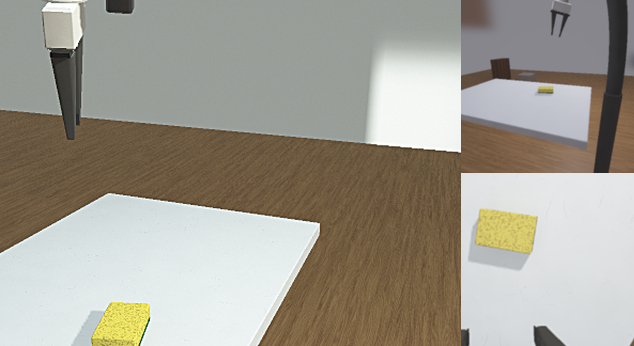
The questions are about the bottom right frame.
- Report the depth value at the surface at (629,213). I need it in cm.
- Looks like 43.4 centimeters.
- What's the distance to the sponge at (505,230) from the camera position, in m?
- Somewhere near 0.416 meters.
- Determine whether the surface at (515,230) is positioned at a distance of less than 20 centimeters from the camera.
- No
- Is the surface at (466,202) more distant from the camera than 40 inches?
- No
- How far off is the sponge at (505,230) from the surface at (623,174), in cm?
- That's roughly 20.0 centimeters.
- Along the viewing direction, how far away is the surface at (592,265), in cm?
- Depth: 44.9 centimeters.
